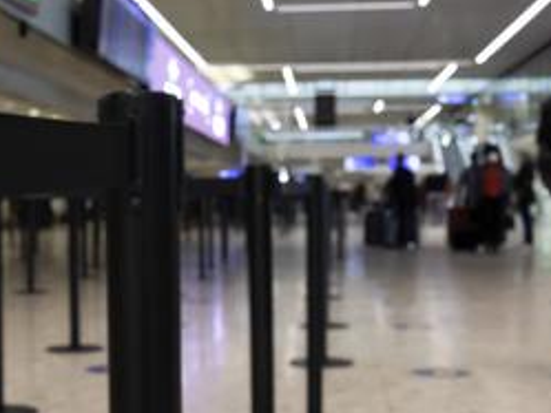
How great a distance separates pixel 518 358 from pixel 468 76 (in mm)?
27135

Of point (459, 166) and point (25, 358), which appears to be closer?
point (25, 358)

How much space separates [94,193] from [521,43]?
82.8 feet

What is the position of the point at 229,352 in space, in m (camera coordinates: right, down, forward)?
(-0.23, 0.73, 5.54)

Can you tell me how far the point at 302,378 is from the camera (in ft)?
15.6

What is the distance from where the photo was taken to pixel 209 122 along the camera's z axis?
63.9 feet

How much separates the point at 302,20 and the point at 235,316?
14.4 meters

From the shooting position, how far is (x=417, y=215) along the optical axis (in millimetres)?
17760

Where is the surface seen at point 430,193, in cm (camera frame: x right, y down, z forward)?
(356, -30, 2629)

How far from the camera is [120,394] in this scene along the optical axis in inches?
48.5

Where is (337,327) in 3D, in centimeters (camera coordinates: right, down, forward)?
(36, 71, 657)

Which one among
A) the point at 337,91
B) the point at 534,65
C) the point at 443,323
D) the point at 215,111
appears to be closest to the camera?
the point at 443,323

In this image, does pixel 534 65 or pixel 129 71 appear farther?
pixel 534 65

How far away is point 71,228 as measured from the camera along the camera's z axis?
253 inches

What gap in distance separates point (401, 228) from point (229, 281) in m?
7.37

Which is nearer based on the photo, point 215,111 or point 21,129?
point 21,129

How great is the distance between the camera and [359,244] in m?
20.0

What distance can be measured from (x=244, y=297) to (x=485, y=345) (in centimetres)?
325

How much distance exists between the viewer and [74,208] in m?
6.79

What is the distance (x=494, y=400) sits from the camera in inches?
166

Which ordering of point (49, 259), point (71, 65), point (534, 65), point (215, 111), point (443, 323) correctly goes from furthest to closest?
point (534, 65) → point (215, 111) → point (71, 65) → point (49, 259) → point (443, 323)

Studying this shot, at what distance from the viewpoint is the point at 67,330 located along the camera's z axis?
255 inches

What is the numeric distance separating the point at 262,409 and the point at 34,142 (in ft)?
4.67
